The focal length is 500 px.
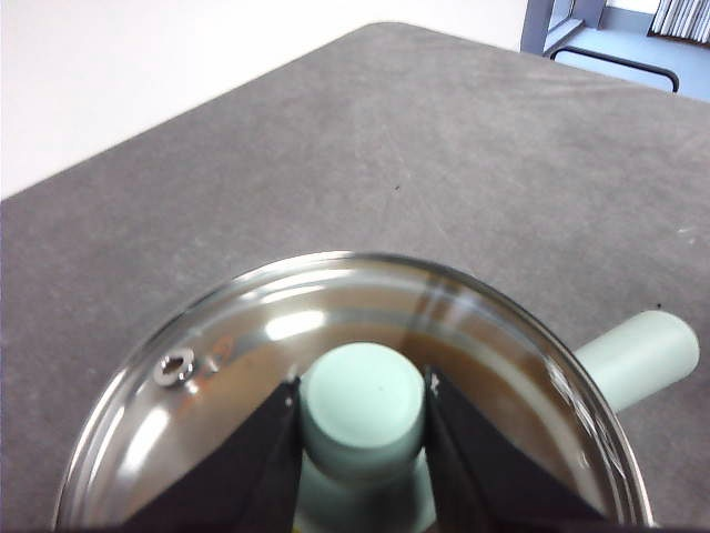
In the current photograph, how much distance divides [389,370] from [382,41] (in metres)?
0.743

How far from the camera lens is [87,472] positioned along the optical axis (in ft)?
0.473

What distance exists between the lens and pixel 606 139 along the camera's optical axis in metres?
0.558

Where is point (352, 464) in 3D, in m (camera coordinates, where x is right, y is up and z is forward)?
(-0.002, -0.041, 0.104)

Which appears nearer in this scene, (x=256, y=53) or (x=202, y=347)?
(x=202, y=347)

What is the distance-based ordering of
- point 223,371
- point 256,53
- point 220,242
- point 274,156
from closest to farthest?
1. point 223,371
2. point 220,242
3. point 274,156
4. point 256,53

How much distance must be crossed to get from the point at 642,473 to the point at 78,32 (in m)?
0.569

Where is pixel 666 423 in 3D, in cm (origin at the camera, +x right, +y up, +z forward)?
(18.9, -9.8, 31.7)

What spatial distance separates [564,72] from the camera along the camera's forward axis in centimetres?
67.9

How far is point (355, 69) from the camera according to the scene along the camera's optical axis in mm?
689

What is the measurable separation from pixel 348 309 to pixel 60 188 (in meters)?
0.432

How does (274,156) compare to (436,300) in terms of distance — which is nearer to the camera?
(436,300)

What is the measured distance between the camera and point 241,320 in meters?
0.180

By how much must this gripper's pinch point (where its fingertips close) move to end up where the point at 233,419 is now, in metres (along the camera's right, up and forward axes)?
(-0.043, -0.020, 0.041)

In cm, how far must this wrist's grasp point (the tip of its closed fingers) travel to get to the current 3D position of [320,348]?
5.8

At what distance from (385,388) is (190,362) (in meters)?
0.084

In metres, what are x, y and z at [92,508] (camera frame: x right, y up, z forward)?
(-0.075, -0.067, 0.141)

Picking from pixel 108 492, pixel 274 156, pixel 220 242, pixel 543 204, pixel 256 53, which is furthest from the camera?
pixel 256 53

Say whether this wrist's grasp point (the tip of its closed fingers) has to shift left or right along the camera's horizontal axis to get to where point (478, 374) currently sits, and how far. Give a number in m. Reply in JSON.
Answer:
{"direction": "right", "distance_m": 0.039}

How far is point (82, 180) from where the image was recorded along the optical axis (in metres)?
0.503

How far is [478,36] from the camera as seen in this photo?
113.4 cm

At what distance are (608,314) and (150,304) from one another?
1.137ft

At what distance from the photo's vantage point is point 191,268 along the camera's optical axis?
0.415 meters

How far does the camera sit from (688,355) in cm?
21.2

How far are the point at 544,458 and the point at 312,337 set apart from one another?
3.36 inches

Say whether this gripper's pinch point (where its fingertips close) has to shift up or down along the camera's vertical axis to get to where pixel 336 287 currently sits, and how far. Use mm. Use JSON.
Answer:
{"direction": "up", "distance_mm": 22}

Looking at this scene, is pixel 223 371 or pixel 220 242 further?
pixel 220 242
